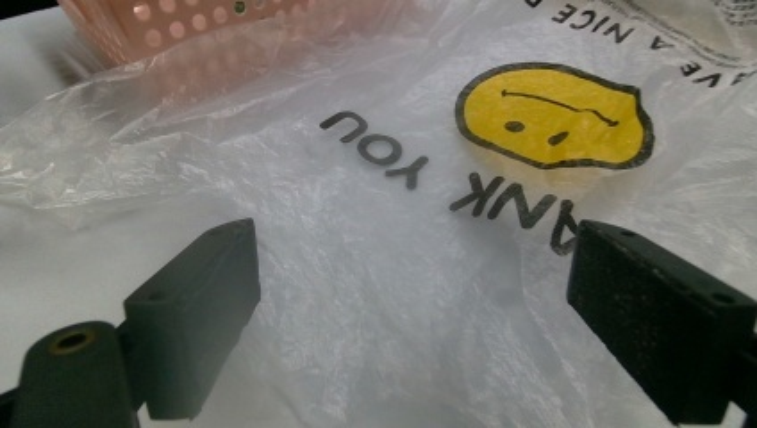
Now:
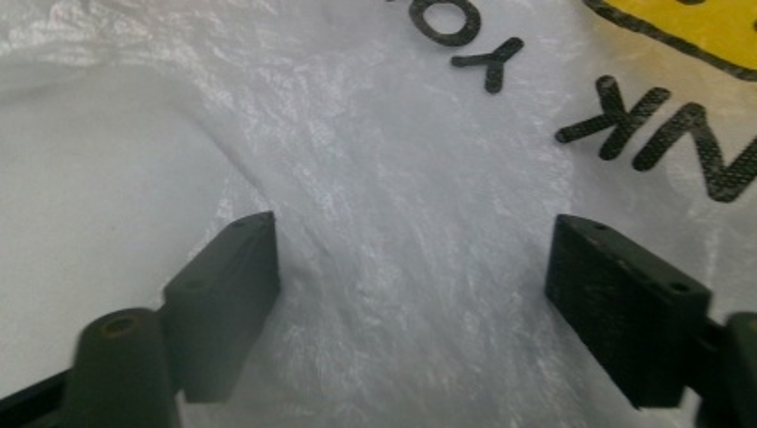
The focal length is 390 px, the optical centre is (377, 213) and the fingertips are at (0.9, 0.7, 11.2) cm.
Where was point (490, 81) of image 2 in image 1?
[409, 182]
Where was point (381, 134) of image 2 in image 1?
[345, 218]
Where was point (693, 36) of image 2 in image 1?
[517, 149]
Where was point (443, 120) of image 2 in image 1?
[382, 207]
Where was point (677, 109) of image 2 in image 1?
[507, 186]
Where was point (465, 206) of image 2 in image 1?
[398, 252]
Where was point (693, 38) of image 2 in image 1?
[517, 150]
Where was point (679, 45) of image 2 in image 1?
[509, 154]
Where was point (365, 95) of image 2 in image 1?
[334, 198]
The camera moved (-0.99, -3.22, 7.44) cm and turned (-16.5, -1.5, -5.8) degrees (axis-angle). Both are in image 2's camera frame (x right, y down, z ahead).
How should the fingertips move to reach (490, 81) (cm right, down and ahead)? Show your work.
In image 1: (409, 182)
Lens distortion: small
With the camera's turn undone = (409, 182) rotated by (16.5, 1.5, 5.8) degrees = (431, 67)
Disparity in x = 431 - 490 = -59 px
Pixels from centre = 431 - 377 = 54 px
Depth = (focal length * move right - pixels from centre * move ahead) / disparity = (390 * (-0.99) - 54 * 7.44) / (-59) = (-386.1 - 401.76) / (-59) = -787.86 / (-59) = 13.4 cm
Right of the camera = (x - centre x) * depth / focal length = (490 - 377) * 13.4 / 390 = 3.9 cm
Down from the camera = (y - centre y) * depth / focal length = (81 - 213) * 13.4 / 390 = -4.5 cm
Offset = (right, down, depth) - fingertips = (3.9, -4.5, 13.4) - (0.9, 0.7, 11.2) = (3.0, -5.2, 2.2) cm
Between the fingers? no
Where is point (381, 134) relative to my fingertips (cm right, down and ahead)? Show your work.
In image 1: (345, 218)
Lens distortion: small
With the camera's turn undone = (345, 218) rotated by (16.5, 1.5, 5.8) degrees = (360, 100)
Disparity in y = 100 - 134 = -34 px
Pixels from centre = 100 - 213 = -113 px
Depth = (focal length * move down - pixels from centre * move ahead) / disparity = (390 * (-3.22) - (-113) * 7.44) / (-34) = (-1255.8 - (-840.72)) / (-34) = -415.08 / (-34) = 12.2 cm
Right of the camera = (x - centre x) * depth / focal length = (381 - 377) * 12.2 / 390 = 0.1 cm
Down from the camera = (y - centre y) * depth / focal length = (134 - 213) * 12.2 / 390 = -2.5 cm
Offset = (right, down, depth) - fingertips = (0.1, -2.5, 12.2) - (0.9, 0.7, 11.2) = (-0.8, -3.2, 1.0) cm
Between the fingers? no
